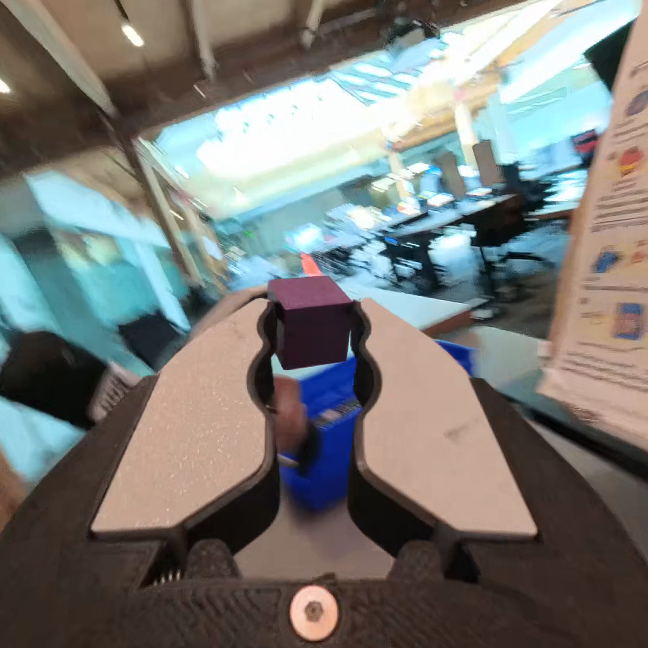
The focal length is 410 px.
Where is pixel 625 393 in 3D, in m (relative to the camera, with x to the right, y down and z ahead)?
(0.219, 0.051, 0.302)

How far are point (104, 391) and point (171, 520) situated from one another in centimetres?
22.7

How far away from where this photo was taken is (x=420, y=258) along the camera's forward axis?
14.722 ft

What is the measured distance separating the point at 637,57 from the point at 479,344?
0.550 m

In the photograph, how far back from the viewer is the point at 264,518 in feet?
0.248

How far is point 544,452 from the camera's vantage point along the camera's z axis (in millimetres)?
76

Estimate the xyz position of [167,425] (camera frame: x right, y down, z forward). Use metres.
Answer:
(-0.031, 0.020, 0.080)

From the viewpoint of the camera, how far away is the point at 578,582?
5.7 cm

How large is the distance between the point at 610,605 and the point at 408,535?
0.090ft

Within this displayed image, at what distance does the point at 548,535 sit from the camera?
0.206 feet

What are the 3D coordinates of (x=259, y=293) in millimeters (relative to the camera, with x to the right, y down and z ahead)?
(-32, -15, 201)

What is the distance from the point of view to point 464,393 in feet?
0.295

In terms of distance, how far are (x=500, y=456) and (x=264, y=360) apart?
0.055 m

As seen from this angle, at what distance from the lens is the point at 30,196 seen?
484.3cm

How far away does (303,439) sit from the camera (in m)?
0.278

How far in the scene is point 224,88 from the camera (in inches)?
196.70
